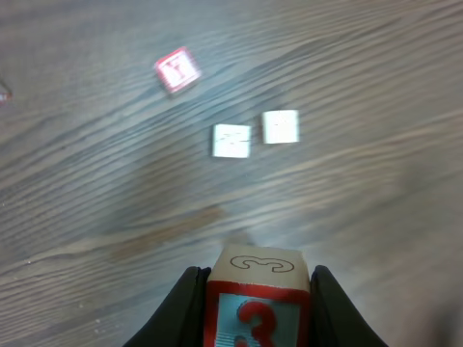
The red-edged cube at (177, 68) — how wide is it in reality? No need to be exact. Don't use digits.
Answer: Three centimetres
Straight-line distance, the red-edged cube at (177, 68) to the red-marked cube at (258, 279)? No need to be exact. Don't use digits.
Answer: Twenty-four centimetres
Depth comparison between the red-edged cube at (177, 68) and the red-marked cube at (258, 279): which is farther?
Answer: The red-edged cube
